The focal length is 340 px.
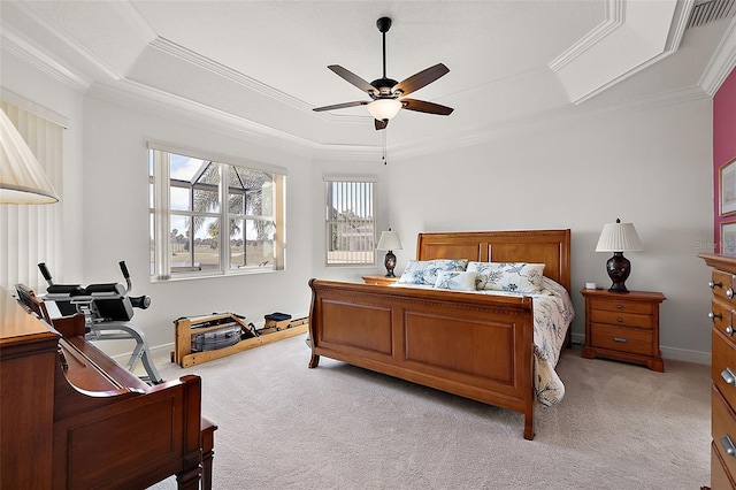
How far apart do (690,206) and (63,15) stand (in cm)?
577

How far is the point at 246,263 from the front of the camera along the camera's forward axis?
4.87m

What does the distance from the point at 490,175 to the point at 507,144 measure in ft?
1.47

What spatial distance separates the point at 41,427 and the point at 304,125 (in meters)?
4.70

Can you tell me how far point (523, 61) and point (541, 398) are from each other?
315cm

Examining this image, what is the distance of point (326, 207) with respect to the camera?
220 inches

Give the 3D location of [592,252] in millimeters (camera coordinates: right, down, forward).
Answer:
(2601, 86, 3975)

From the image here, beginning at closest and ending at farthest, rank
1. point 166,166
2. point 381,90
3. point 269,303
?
point 381,90 < point 166,166 < point 269,303

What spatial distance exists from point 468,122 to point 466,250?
5.62ft

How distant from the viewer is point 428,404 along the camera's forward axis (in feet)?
8.56

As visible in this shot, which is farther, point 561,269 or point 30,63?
point 561,269

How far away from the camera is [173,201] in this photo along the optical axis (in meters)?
4.02

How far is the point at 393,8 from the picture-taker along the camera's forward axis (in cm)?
271

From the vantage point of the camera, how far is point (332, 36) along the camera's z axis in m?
3.05

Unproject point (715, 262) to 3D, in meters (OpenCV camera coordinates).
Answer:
(1.29, 0.07, 1.28)

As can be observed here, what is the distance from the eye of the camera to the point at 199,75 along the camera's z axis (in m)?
3.60

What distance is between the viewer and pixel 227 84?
12.5ft

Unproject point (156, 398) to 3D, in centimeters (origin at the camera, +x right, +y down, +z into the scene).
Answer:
(-58, 42, 94)

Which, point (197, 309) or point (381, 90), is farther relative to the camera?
point (197, 309)

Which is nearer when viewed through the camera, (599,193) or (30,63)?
(30,63)

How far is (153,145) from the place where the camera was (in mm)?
3719

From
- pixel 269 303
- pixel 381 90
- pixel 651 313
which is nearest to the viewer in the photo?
pixel 381 90

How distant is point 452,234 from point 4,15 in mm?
4711
